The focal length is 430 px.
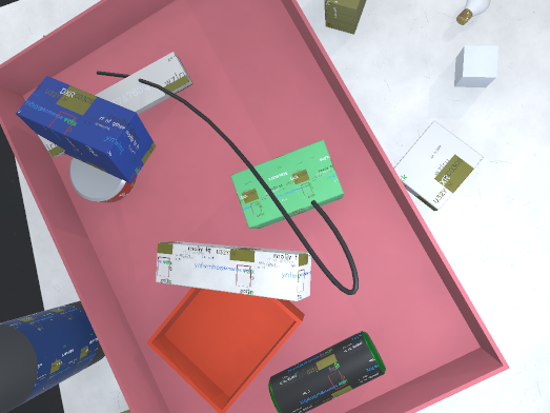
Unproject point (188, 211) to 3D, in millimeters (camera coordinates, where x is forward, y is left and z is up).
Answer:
(586, 117, -6)

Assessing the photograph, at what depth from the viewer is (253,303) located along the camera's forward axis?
22.23 inches

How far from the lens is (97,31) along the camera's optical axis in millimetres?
583

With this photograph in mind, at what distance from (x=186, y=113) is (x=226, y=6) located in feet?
0.513

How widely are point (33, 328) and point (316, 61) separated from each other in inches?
18.22

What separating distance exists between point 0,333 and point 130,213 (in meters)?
0.219

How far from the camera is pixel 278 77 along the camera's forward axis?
57.8 centimetres

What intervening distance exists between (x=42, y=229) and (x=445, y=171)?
550 millimetres

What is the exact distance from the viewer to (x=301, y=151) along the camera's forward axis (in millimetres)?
490

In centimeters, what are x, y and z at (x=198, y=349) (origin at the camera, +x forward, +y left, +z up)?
(57.2, 10.1, -18.7)

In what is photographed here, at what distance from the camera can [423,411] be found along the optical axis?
535 mm

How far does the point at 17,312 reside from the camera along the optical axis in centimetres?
129.3

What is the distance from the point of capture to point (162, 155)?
595 mm

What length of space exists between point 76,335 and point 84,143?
227 millimetres

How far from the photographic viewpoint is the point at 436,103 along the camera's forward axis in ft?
1.807

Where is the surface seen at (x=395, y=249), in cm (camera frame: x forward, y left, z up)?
(54.6, -15.1, -5.3)

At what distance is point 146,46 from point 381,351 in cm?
51.5

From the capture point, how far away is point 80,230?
59.4 cm
